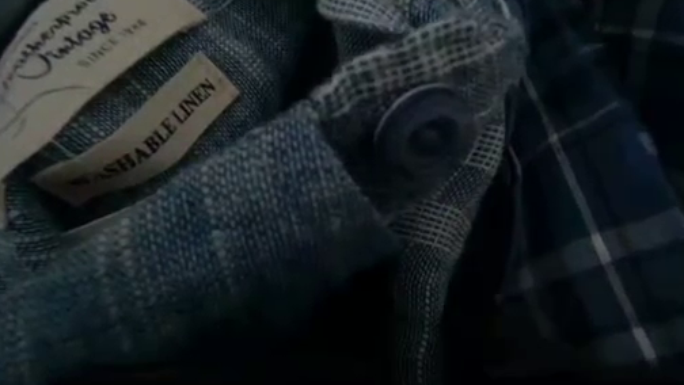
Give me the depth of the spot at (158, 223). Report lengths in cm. Around 6.9cm
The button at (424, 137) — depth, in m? Around 0.071m
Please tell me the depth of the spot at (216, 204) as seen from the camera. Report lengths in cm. Around 6.8cm
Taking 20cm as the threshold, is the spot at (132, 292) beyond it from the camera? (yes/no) No
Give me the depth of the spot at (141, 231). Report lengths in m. Around 0.069m
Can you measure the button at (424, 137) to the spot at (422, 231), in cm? Around 1.8cm
